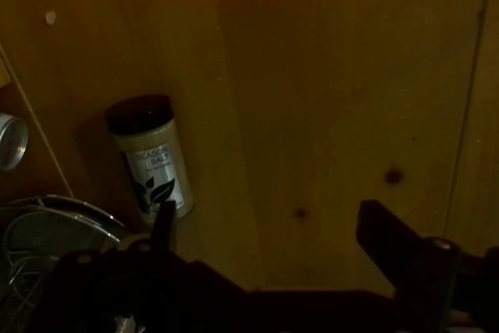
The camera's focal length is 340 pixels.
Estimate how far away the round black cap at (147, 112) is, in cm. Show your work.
Actual size ≈ 4.3 cm
Endpoints: (107, 122), (171, 107)
Size in the image = sqrt((171 - 107)^2 + (122 - 107)^2) = 66 px
Depth = focal length * actual size / size in the image = 340 * 4.3 / 66 = 22.2 cm
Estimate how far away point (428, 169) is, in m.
0.255
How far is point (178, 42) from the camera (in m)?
0.226
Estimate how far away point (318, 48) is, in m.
0.221
